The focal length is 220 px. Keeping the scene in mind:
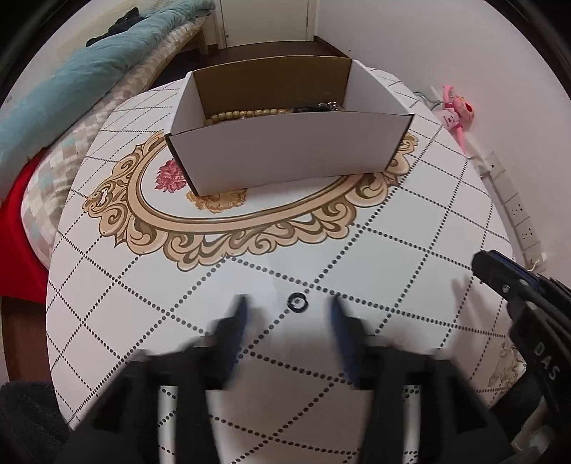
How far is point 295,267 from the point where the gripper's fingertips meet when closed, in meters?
0.03

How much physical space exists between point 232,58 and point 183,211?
1.85m

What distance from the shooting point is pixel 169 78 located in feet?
3.76

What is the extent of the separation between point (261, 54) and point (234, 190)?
1.81 m

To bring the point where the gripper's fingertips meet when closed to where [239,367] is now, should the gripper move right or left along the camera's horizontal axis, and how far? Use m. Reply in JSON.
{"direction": "left", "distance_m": 0.030}

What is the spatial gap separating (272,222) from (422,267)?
125 mm

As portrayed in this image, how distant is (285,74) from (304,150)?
0.12 metres

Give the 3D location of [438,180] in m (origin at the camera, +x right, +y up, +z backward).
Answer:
(0.163, 0.067, -0.189)

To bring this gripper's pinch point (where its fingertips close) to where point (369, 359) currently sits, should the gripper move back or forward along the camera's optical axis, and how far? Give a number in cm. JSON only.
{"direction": "back", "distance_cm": 5.7}

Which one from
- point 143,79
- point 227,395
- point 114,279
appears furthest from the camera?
point 143,79

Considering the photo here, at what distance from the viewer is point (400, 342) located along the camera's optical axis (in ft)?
0.42

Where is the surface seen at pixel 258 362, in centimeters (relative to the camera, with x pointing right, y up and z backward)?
(-1.8, -7.7, -12.5)

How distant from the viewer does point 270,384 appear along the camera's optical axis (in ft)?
0.39

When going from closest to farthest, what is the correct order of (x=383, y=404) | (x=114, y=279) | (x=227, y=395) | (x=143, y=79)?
(x=383, y=404) < (x=227, y=395) < (x=114, y=279) < (x=143, y=79)

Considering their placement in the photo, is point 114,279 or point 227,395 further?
point 114,279

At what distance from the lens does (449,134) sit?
0.756 ft

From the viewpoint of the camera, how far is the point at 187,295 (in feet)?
0.46

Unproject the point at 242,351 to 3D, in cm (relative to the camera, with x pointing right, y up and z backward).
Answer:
(-2.9, -7.0, -12.7)

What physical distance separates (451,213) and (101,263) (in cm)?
34.0

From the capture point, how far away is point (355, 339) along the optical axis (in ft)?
0.27

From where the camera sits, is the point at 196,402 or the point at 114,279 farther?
the point at 114,279

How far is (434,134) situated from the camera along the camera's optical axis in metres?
0.22

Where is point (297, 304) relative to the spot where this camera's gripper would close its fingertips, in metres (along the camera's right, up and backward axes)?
(0.007, -0.006, -0.010)

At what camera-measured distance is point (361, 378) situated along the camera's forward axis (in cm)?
6.8

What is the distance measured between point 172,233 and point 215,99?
15.1cm

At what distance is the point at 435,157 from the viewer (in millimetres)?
204

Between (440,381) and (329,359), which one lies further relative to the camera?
(329,359)
